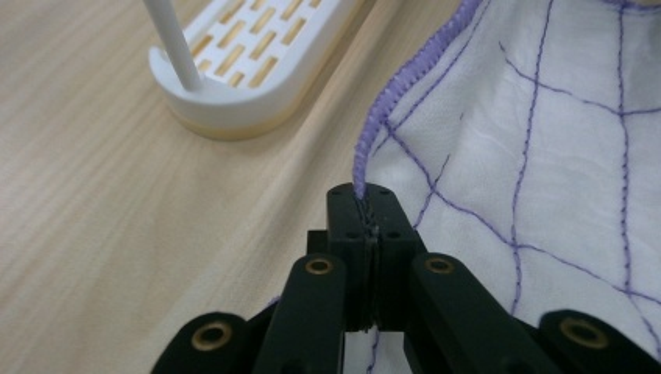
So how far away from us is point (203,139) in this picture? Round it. 6 in.
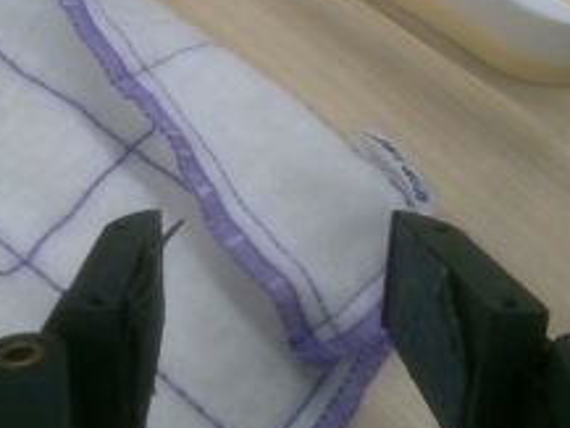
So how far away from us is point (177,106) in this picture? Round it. 6 in.
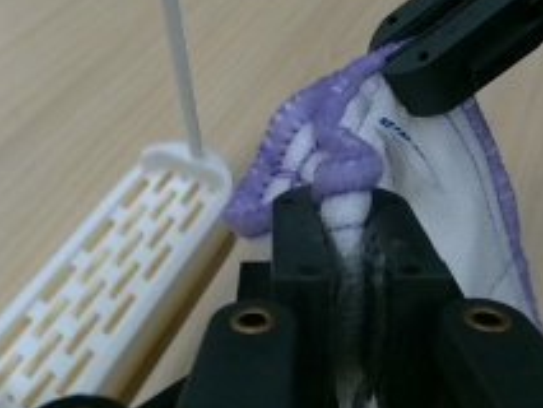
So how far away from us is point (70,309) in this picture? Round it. 10 in.
